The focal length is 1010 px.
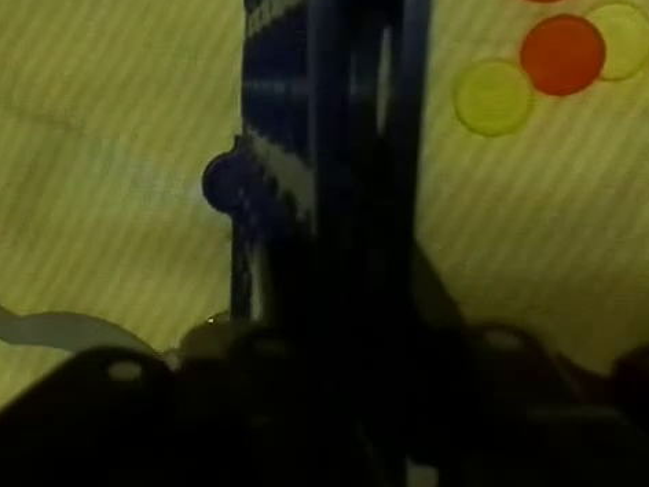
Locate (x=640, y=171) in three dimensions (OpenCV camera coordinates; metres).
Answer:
(0.121, -0.029, 0.421)

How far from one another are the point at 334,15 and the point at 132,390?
6.0 cm

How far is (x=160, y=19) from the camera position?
428 millimetres

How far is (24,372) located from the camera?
1.514 feet

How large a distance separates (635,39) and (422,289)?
0.299 m

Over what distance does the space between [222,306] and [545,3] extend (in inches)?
7.22

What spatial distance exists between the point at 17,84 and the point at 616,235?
0.261m

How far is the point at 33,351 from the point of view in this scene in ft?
1.509

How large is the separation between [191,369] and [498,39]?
1.047ft

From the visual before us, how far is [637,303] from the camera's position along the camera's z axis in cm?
42.6

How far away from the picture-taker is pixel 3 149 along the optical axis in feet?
1.464

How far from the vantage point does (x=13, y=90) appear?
439 millimetres

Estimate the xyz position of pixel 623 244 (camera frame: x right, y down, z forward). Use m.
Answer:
(0.116, -0.001, 0.425)

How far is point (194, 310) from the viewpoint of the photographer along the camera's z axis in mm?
446

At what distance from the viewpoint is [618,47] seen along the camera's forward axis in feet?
1.368

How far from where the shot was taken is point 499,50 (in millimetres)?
423

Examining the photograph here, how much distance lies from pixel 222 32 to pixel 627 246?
0.607ft

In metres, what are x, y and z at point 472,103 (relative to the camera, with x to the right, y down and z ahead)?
(0.059, -0.057, 0.424)
